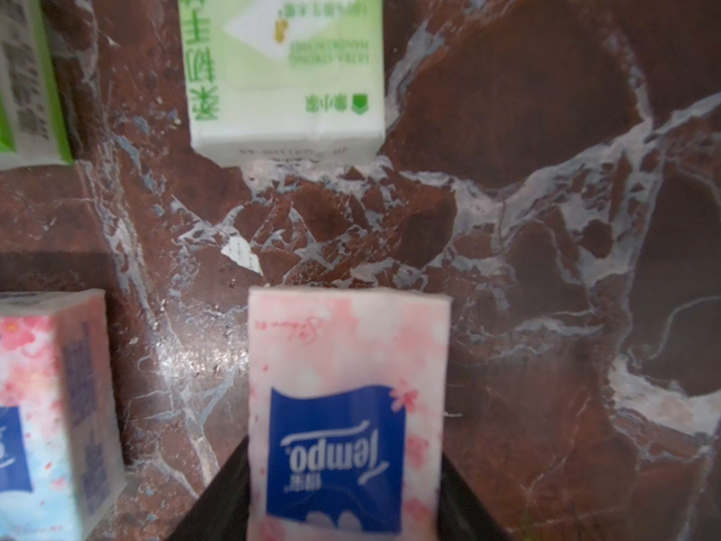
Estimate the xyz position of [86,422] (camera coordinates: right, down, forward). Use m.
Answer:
(-0.093, 0.048, 0.095)

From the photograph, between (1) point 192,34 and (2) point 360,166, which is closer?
(1) point 192,34

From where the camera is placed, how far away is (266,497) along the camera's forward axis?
6.5 centimetres

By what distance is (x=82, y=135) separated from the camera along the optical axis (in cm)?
9.7

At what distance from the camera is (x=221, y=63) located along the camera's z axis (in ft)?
0.242

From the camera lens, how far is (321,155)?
9.5 cm

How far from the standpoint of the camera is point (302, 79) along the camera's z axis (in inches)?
3.01

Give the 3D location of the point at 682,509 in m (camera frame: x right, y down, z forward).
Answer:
(0.147, 0.102, 0.152)

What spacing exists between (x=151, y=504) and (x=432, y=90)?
19.1 centimetres

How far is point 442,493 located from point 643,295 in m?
0.119

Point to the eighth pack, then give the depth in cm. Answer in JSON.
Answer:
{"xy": [348, 346], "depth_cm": 6.7}

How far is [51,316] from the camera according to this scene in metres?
0.082

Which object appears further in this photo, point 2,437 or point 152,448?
point 152,448

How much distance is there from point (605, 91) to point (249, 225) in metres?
0.136

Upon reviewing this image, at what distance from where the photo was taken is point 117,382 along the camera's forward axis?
11.3 cm

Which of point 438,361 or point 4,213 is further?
point 4,213

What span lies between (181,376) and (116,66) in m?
0.106

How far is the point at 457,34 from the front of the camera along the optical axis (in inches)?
4.23
